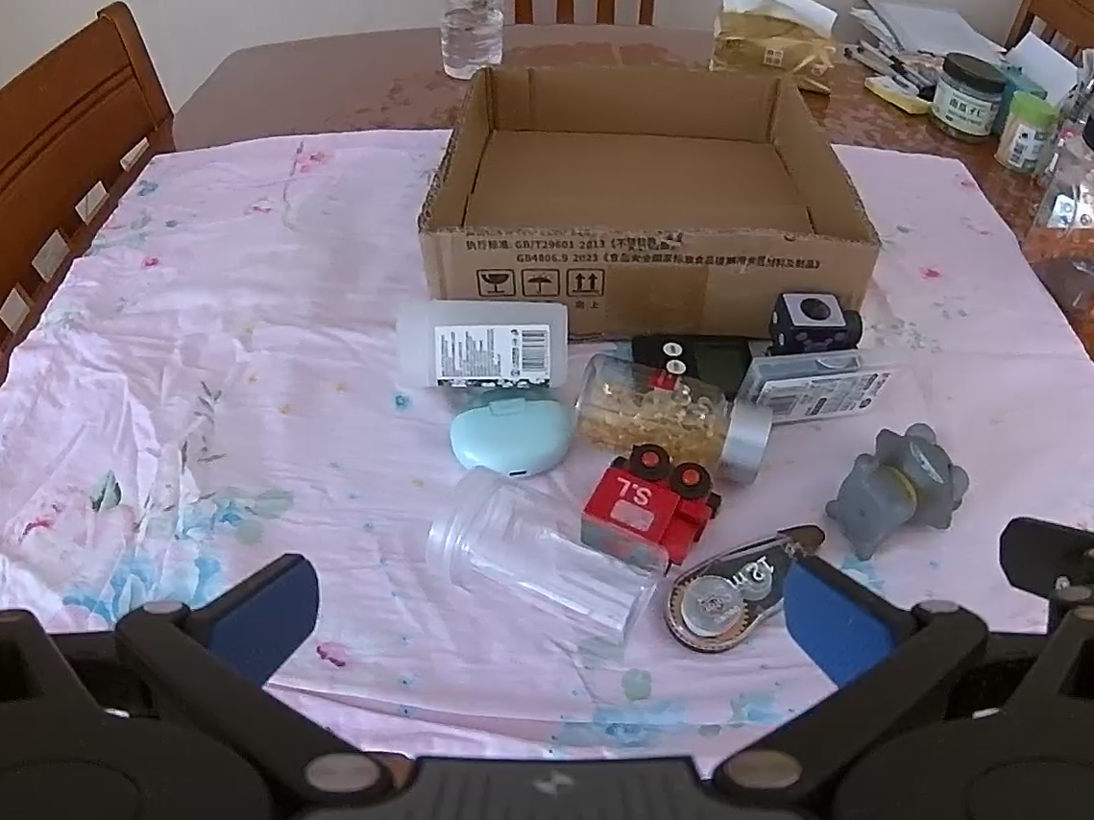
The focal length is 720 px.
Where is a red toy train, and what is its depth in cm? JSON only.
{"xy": [648, 507], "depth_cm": 30.5}
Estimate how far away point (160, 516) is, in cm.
32.3
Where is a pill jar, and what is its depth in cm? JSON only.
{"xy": [672, 411], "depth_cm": 32.5}
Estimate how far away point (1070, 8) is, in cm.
105.4
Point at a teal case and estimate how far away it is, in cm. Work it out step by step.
Pixel: (509, 435)
Opposite edges: (449, 436), (574, 427)
Size in the image = √((574 − 449)² + (436 − 427)²) = 125 px
Physical size ≈ 6.0 cm
Distance = focal length × physical size ÷ size in the image = 720 × 6.0 ÷ 125 = 34.6 cm
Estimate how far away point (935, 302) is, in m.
0.441
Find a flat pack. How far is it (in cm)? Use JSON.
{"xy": [816, 389], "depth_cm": 34.1}
